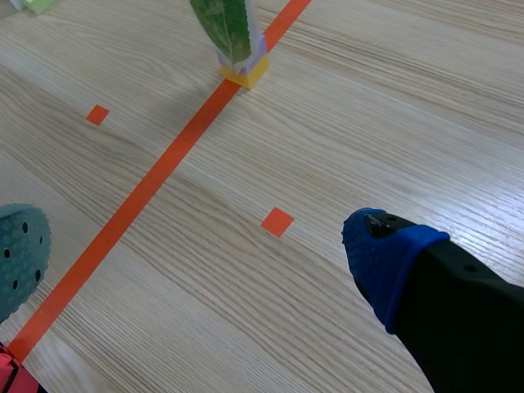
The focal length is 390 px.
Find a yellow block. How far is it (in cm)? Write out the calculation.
Position in the image: (248, 80)
Opposite edges: (228, 79), (267, 68)
Apparent size = √((267 − 228)² + (79 − 68)²) = 41 px
Real size ≈ 3.8 cm
Distance = focal length × real size / apparent size = 390 × 3.8 / 41 = 36.1 cm
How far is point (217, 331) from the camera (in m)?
0.288
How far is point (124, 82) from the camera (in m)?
0.405
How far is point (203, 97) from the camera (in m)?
0.376
